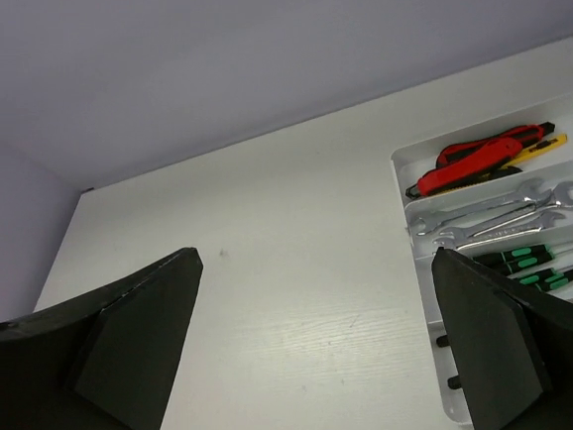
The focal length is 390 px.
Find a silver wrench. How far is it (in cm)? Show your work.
Pixel: (527, 193)
Edge pixels: (424, 225), (538, 190)
Apparent size = √((538 − 424)² + (225 − 190)²) = 119 px
Actual size ≈ 14.8 cm
Distance = focal length × actual size ÷ apparent size = 390 × 14.8 ÷ 119 = 48.5 cm
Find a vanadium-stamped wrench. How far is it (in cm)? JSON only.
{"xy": [560, 200], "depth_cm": 47.1}
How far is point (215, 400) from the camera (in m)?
0.530
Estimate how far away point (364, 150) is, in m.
0.655
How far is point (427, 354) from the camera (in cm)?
44.9
